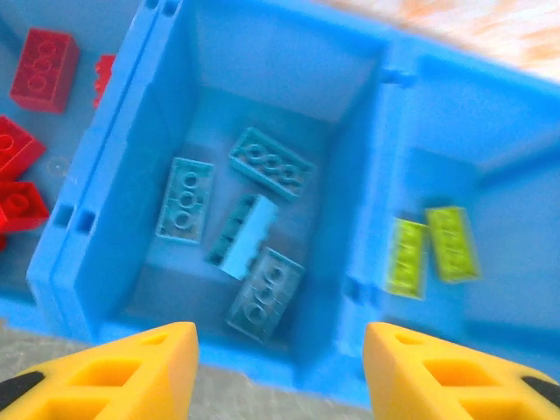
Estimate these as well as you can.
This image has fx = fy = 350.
Prompt: How far does the camera sit from the blue brick at (189, 185)? Give it in millimetres.
Response: 270

Prompt: From end to end, how long is the light-blue lego at (269, 288)? Give it in millimetres.
Response: 64

Prompt: depth of the light-blue lego at (269, 288)
Give it in millimetres.
Response: 263

Prompt: The blue brick at (189, 185): how wide? Give it in millimetres.
Response: 33

Prompt: What's the actual width across the light-blue lego at (269, 288)? Give it in millimetres.
Response: 37

Prompt: Measure longest side of the blue brick at (189, 185). Give it in millimetres.
Response: 63

